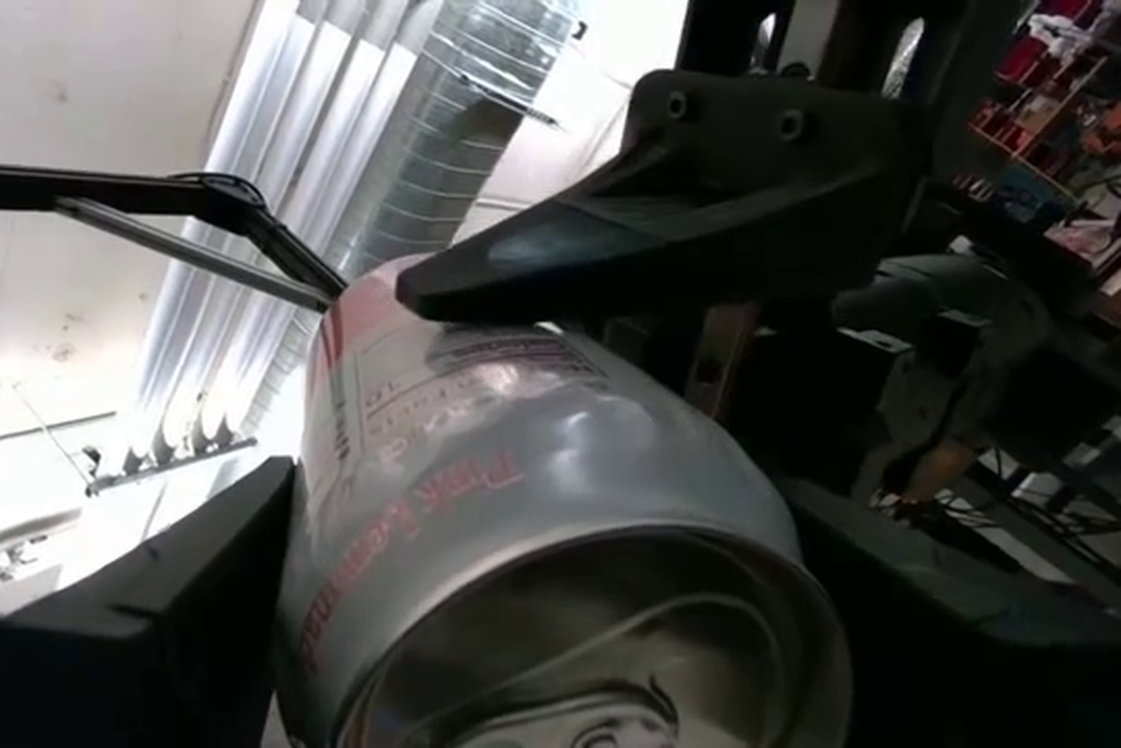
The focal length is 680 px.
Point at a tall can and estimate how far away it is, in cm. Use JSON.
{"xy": [549, 591], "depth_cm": 7.0}
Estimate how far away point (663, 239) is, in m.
0.10
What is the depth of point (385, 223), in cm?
101.0
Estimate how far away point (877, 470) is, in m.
0.15
